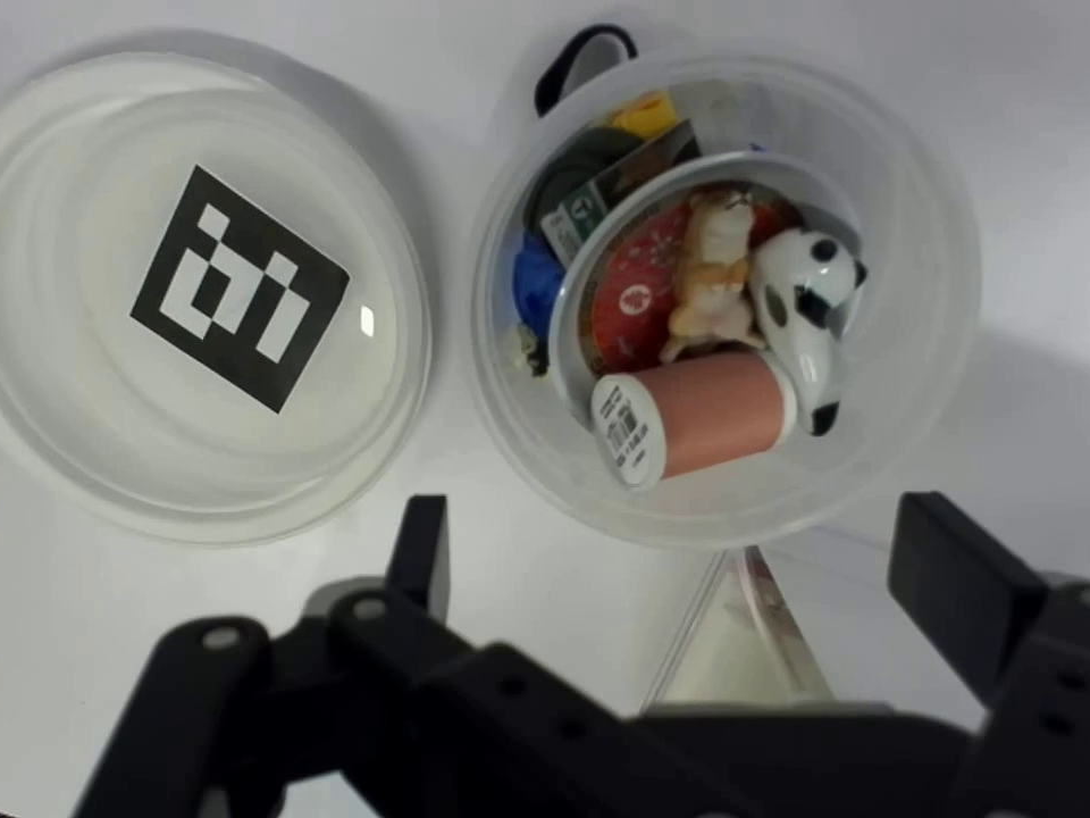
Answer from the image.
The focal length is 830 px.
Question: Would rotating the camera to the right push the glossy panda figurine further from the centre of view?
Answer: No.

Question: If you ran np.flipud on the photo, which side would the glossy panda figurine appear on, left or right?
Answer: Right.

